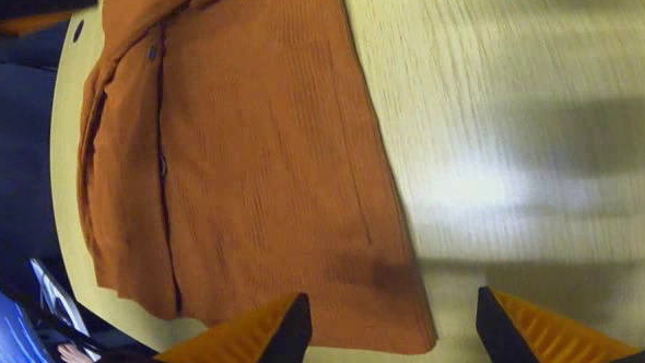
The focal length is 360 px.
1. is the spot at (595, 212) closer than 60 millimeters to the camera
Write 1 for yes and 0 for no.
0
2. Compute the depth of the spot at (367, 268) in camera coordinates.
approx. 199 millimeters
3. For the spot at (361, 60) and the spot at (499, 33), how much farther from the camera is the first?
approx. 46 millimeters
